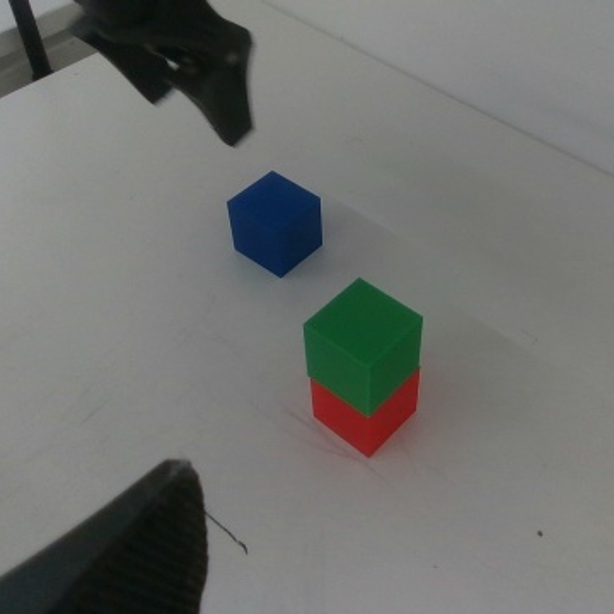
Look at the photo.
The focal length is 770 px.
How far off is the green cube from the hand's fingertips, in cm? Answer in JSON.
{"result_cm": 32.9}

